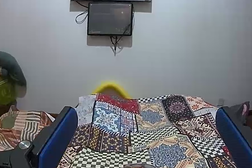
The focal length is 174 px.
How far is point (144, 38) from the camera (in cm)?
161.9
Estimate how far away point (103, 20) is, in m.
1.466
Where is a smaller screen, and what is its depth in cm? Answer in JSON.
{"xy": [110, 19], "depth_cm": 147.4}
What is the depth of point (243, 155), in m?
0.086
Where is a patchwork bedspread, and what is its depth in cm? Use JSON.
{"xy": [169, 149], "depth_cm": 56.1}
